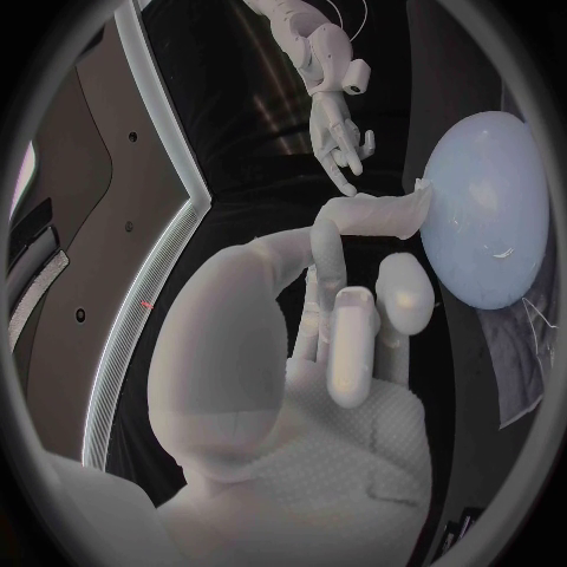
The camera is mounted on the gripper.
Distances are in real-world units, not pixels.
d(pixel x=158, y=193, pixel x=204, y=243)	53.2 centimeters
d(pixel x=288, y=204, pixel x=255, y=169)	39.2 centimeters
d(pixel x=226, y=176, pixel x=143, y=249)	85.2 centimeters
